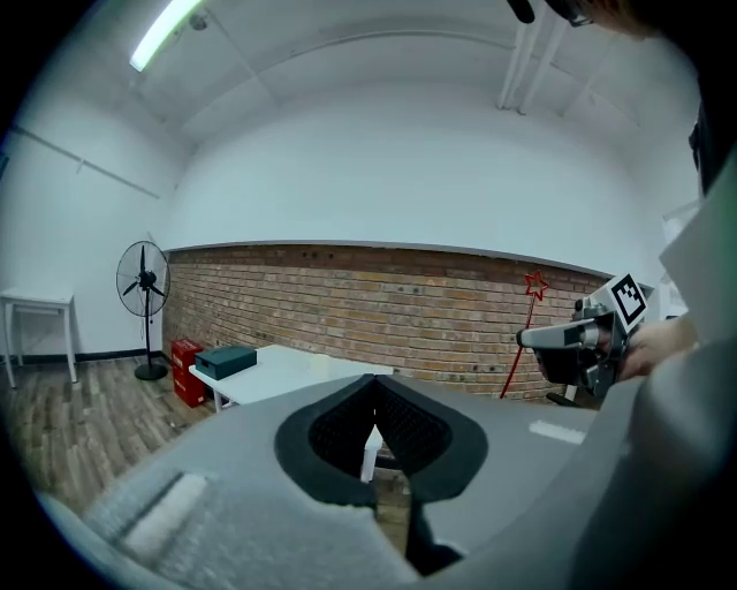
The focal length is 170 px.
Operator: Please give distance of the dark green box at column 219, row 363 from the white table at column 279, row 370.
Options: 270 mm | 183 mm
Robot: 270 mm
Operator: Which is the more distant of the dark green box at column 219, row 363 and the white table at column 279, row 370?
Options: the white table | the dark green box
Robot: the white table
